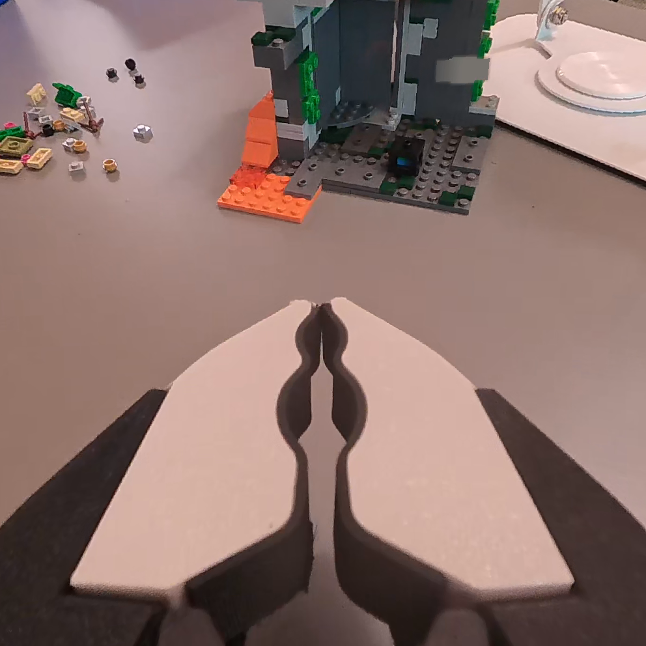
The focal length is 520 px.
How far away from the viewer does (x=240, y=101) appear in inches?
14.33

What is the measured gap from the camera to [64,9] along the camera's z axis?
1.629 feet

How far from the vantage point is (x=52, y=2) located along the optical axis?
0.510m

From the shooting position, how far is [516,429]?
0.086m

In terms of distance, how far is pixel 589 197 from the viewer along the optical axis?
0.279 meters

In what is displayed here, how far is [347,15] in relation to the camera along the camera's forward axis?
30.1cm

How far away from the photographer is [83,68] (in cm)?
40.8

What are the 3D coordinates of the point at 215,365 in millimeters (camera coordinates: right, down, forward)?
(-21, 8, 102)

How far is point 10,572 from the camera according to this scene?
64 mm

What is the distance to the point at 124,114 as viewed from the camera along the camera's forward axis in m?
0.359
